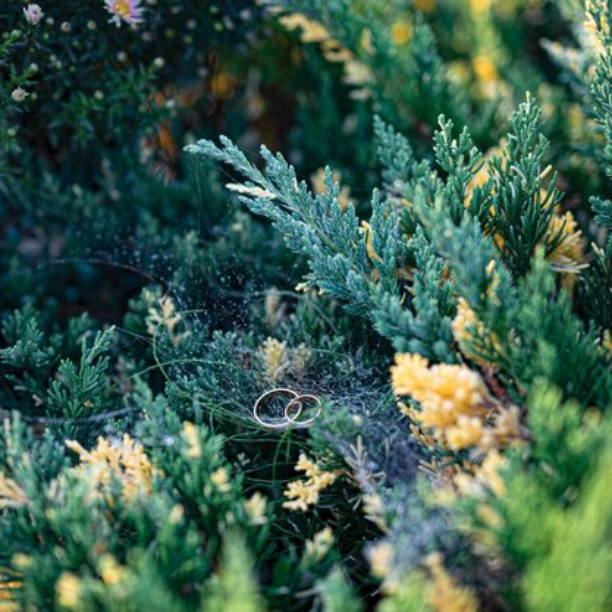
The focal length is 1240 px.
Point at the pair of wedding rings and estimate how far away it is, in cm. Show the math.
Location: (289, 408)
Endpoints: (254, 408), (320, 408)
Apparent size = 320 − 254 = 66 px
Real size ≈ 3.5 cm
Distance from the camera = focal length × real size / apparent size = 1240 × 3.5 / 66 = 65.8 cm
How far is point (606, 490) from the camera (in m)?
0.474
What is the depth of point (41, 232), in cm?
84.6
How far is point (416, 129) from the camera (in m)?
0.840
